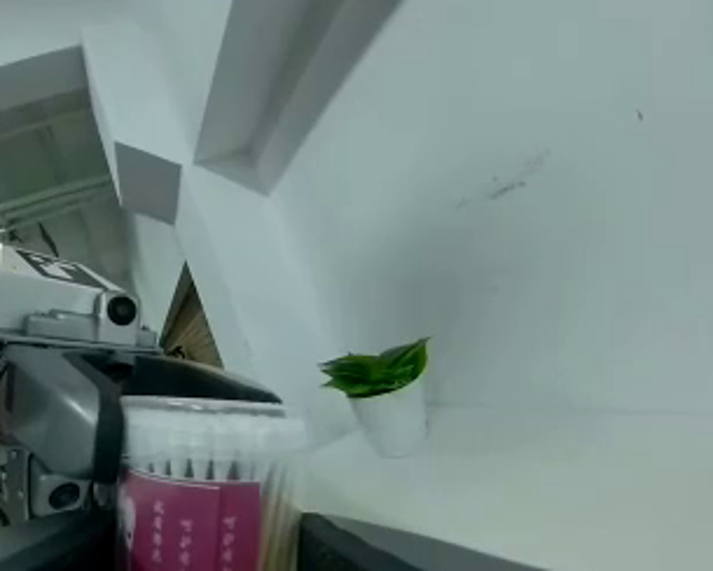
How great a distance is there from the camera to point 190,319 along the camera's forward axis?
2.536m

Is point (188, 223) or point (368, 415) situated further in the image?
point (188, 223)

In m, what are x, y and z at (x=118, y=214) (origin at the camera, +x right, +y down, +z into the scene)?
(-2.615, -0.931, 3.426)

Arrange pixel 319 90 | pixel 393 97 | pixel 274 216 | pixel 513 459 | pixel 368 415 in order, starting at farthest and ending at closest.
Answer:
pixel 274 216 > pixel 319 90 > pixel 393 97 > pixel 368 415 > pixel 513 459

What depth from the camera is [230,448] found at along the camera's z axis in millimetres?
67

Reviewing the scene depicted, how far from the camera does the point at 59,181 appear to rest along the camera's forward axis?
2632mm

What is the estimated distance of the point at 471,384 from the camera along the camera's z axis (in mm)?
579

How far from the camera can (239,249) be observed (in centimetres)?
88.6

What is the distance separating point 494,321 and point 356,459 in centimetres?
28.1

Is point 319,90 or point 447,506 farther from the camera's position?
point 319,90

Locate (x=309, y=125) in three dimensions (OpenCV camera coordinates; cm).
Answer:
(-7.9, -33.1, 72.9)

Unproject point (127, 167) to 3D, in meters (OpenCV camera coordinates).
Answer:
(-0.648, -0.388, 0.903)

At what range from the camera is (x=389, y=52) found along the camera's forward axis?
0.529 m

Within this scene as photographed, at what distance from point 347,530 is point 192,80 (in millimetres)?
899

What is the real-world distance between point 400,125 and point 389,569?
0.590m

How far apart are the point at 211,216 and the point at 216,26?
1.498 ft

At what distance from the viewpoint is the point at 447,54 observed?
46.5 cm

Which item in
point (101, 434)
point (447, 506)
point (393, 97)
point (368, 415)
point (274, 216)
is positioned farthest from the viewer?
point (274, 216)

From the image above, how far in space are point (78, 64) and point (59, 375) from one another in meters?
1.507

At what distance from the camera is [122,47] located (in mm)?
884

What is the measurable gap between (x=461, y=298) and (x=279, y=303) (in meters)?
0.486

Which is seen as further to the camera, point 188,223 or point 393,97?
point 188,223

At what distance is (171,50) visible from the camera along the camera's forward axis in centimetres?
75.4
